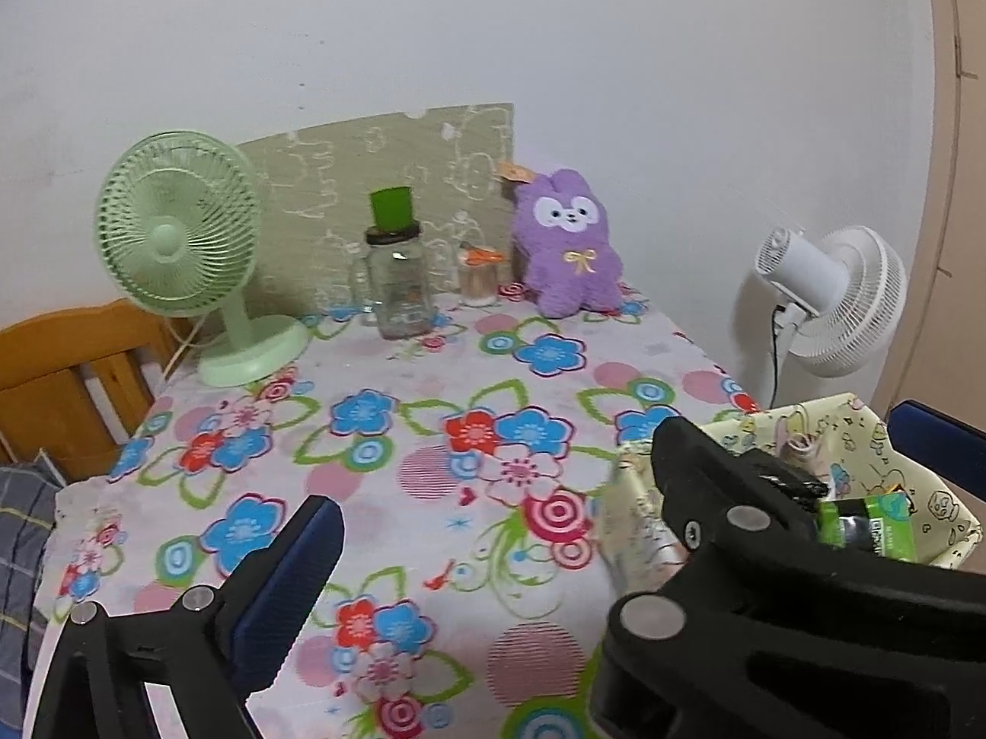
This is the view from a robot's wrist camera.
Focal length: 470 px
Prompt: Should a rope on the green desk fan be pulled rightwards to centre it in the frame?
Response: yes

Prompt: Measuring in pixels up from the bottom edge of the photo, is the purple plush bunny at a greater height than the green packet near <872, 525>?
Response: yes

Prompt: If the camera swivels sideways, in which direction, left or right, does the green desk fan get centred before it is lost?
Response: left

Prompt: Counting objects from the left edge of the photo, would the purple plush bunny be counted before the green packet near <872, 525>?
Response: yes

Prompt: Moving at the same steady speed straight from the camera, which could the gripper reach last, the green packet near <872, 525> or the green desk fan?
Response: the green desk fan

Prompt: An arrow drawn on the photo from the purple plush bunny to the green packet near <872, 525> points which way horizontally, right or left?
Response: right

